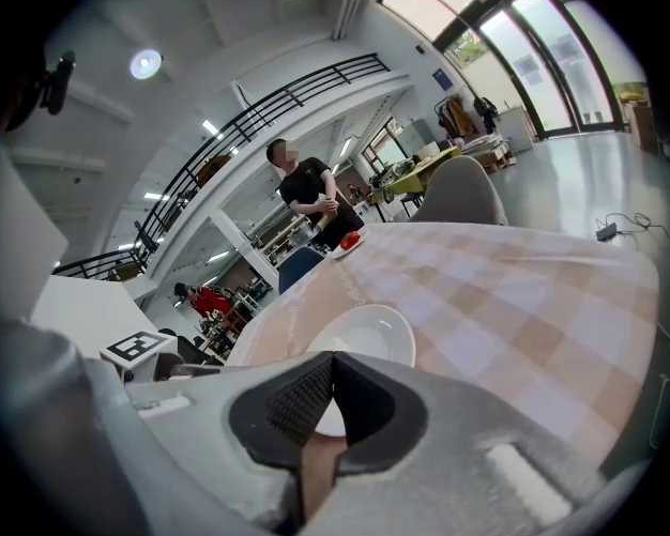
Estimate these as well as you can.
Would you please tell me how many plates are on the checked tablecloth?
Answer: There are two plates on the checked tablecloth.
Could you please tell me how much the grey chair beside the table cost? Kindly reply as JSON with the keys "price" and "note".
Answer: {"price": null, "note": "The chair's price can't be told from the photo."}
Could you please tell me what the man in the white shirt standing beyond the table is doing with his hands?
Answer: His shirt is black; his hands are together in front of him.
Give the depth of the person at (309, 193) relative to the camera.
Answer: approximately 1.23m
